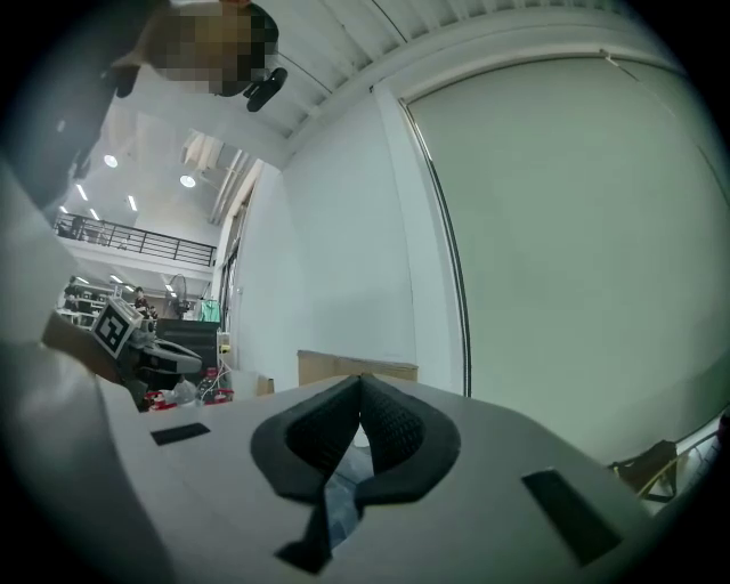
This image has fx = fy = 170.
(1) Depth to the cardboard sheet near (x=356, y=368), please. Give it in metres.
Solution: I'd estimate 0.564 m.
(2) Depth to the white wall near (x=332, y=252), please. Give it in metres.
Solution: I'd estimate 0.760 m.
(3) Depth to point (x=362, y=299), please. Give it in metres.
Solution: I'd estimate 0.622 m.
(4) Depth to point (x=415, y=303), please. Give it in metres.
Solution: I'd estimate 0.472 m.
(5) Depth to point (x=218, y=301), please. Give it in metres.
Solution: I'd estimate 3.615 m.
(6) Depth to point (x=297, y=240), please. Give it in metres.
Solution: I'd estimate 0.980 m.
